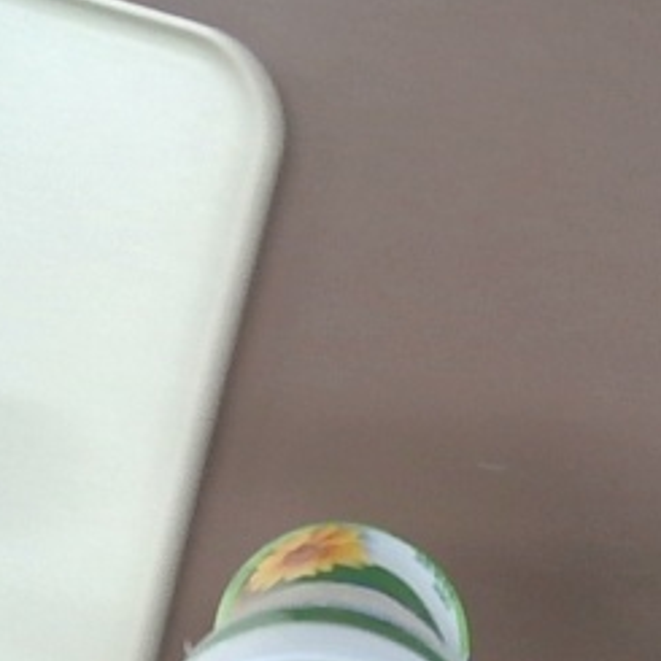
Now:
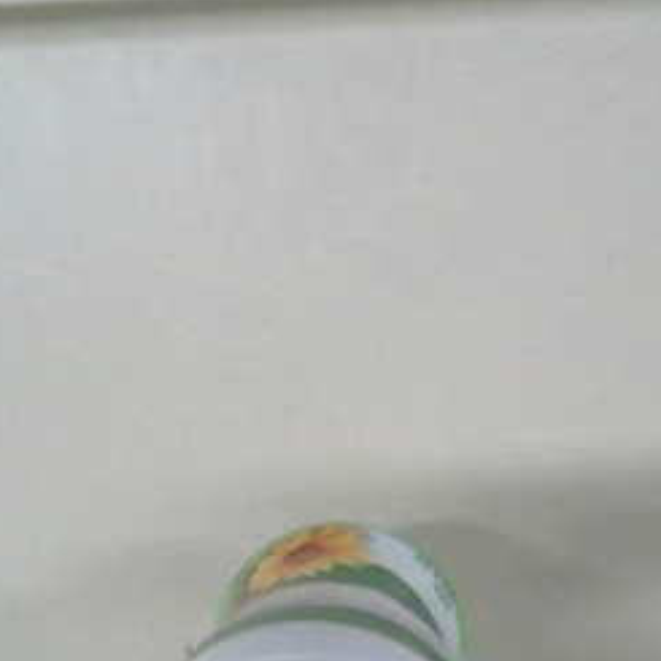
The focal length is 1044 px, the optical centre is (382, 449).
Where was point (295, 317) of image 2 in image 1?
out of view
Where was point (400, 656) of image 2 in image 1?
moved
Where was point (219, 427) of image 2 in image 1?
out of view
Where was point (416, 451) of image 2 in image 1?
out of view
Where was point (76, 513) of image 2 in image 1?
out of view
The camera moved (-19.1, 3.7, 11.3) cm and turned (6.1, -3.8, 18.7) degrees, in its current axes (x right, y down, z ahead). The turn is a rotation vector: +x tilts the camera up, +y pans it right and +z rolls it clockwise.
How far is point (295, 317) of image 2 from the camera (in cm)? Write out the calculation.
Match in image 1: out of view, so can't triangulate
Estimated depth: about 26.1 cm
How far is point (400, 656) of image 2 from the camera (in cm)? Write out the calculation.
Match in image 1: it moved, so can't triangulate
Estimated depth: about 14.3 cm
